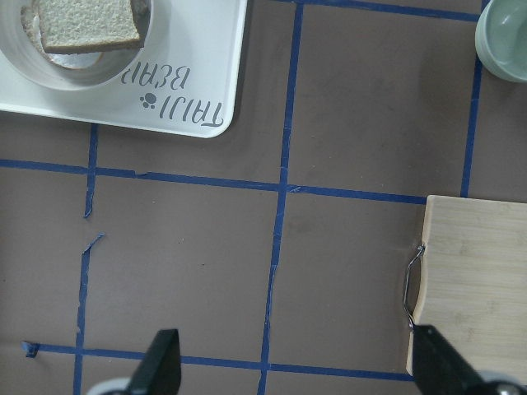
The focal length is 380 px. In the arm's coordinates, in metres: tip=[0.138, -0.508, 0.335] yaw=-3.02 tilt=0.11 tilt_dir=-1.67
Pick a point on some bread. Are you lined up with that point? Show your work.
Bread: pixel (86, 20)
Where the gripper would land: (269, 242)
Gap right in the image ≈ -0.205 m
Gap up in the image ≈ 0.264 m
Image right, in the arm's axes = (cos(yaw), sin(yaw)) = (cos(-3.02), sin(-3.02)) = (-0.993, -0.121)
Image up, in the arm's axes = (-sin(yaw), cos(yaw)) = (0.121, -0.993)
Move = gap right · image right + gap up · image up = -0.205 · (-0.993, -0.121) + 0.264 · (0.121, -0.993) = (0.236, -0.237) m
Goal = tip + move = (0.138, -0.508) + (0.236, -0.237) = (0.374, -0.745) m
Length of the move = √(0.236² + (-0.237)²) = 0.334 m
Lined up (within 0.02 m)? 0.334 ≥ 0.02, so no
